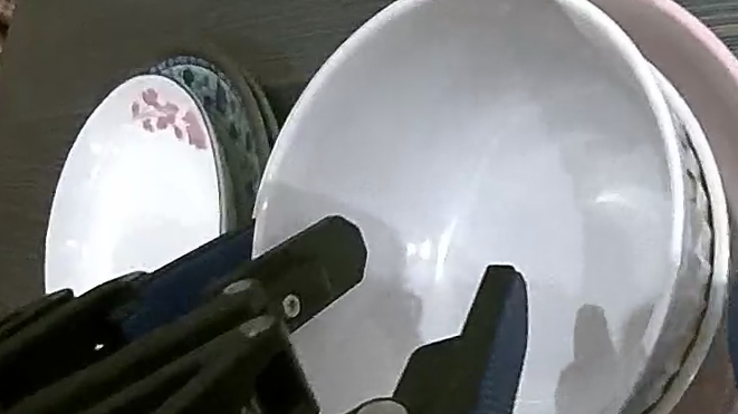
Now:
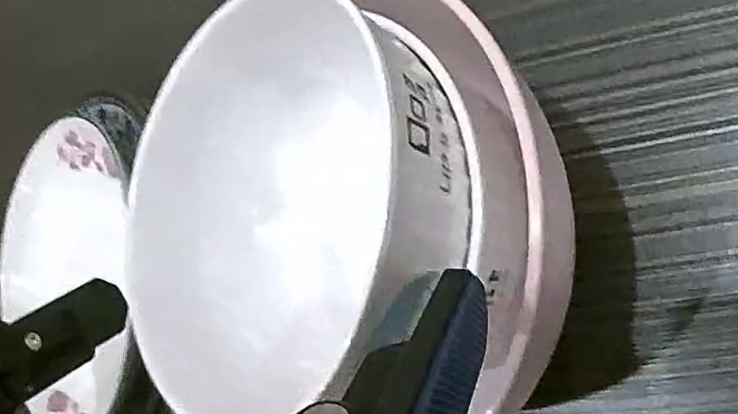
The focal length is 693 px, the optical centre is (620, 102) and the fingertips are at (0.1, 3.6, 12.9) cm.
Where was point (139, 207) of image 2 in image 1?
[274, 189]
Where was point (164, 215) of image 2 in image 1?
[299, 202]
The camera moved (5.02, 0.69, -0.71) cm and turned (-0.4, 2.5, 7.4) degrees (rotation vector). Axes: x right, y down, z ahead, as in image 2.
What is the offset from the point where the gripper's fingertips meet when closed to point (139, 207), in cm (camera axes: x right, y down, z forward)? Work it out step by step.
In image 1: (274, 189)
Lens distortion: too large to triangulate
Depth ≈ 15.2 cm
Right of the camera ≈ -13.0 cm
Down from the camera ≈ 2.8 cm
Offset = (right, down, depth) − fingertips = (-13.0, 2.8, 15.2) − (0.1, 3.6, 12.9) = (-13.1, -0.8, 2.3) cm
If I closed now, would that point be between the fingertips? no
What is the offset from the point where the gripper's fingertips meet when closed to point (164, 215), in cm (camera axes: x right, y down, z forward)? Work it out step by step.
In image 1: (299, 202)
Lens distortion: too large to triangulate
Depth ≈ 15.6 cm
Right of the camera ≈ -12.4 cm
Down from the camera ≈ 3.1 cm
Offset = (right, down, depth) − fingertips = (-12.4, 3.1, 15.6) − (0.1, 3.6, 12.9) = (-12.5, -0.5, 2.7) cm
If I closed now, would that point be between the fingertips? no
